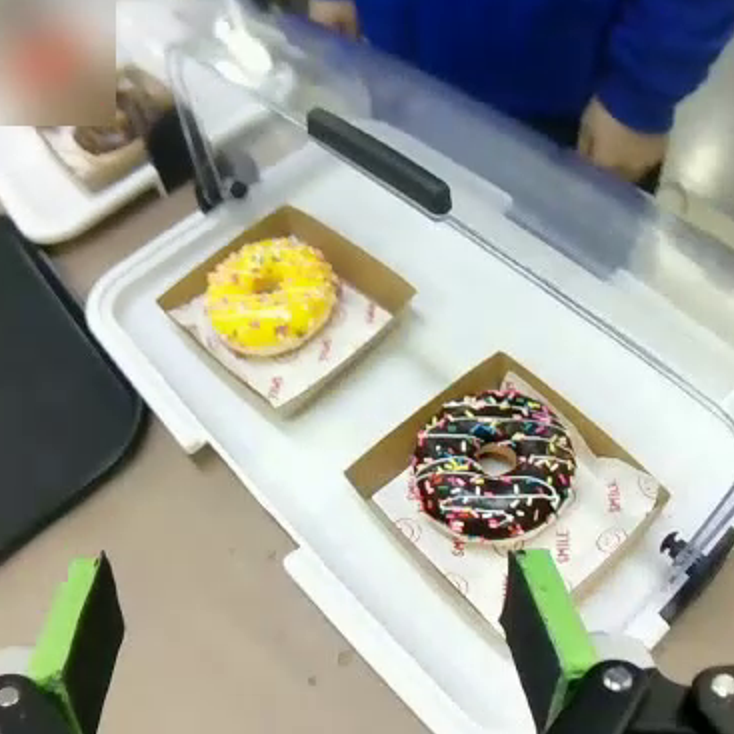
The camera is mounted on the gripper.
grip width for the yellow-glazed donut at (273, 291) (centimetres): 9.1
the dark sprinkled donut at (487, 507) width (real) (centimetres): 9.3
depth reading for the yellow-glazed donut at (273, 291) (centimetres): 51.9
